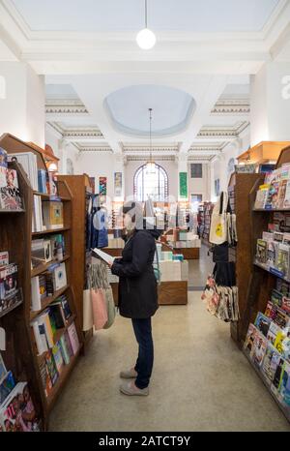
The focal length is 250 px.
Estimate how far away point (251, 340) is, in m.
2.794
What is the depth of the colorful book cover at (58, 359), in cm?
237.5
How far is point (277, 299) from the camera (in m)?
2.693
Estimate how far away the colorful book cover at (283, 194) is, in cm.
236.8
